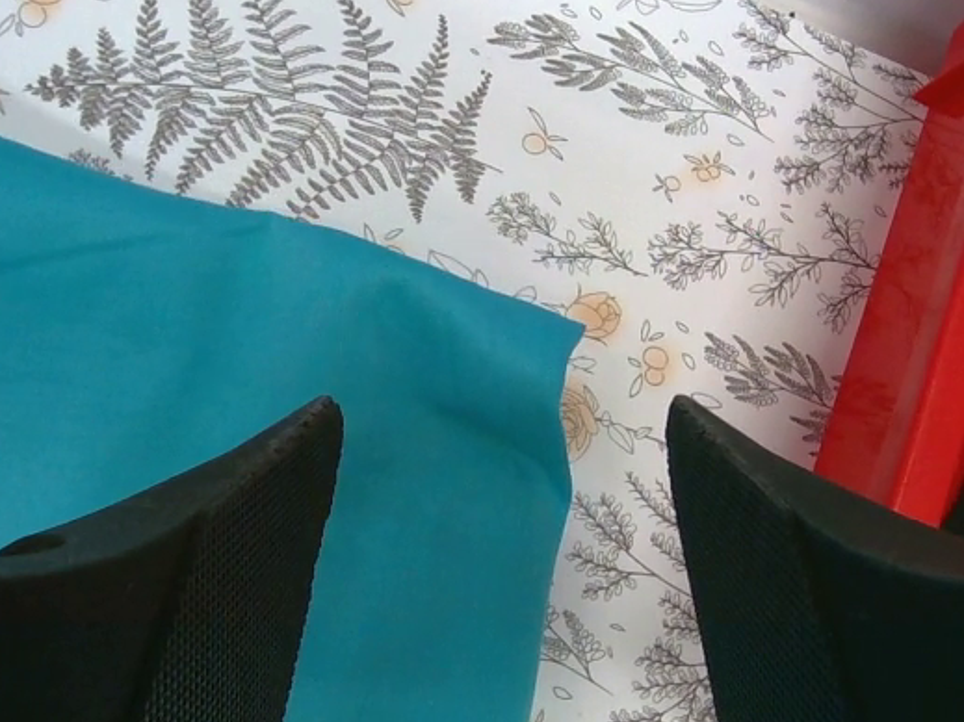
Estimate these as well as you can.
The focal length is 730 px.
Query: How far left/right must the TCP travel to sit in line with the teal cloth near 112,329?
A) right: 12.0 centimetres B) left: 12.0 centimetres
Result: B
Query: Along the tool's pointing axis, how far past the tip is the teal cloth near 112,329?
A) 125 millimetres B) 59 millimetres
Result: B
